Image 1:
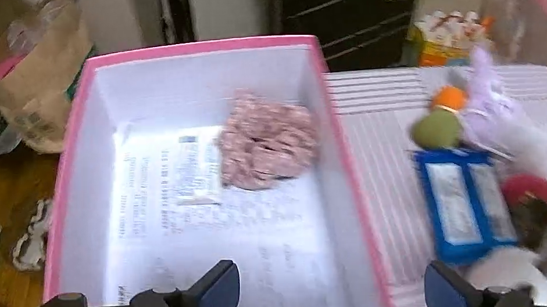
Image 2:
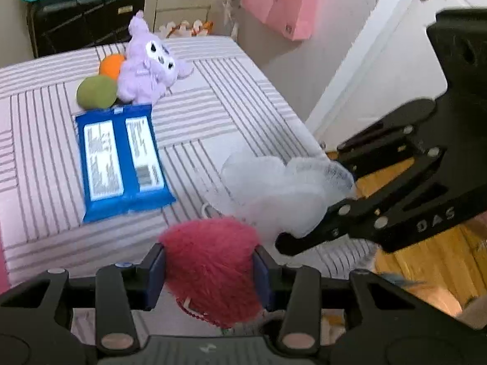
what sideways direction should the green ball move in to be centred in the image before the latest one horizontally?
left
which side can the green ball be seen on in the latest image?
left
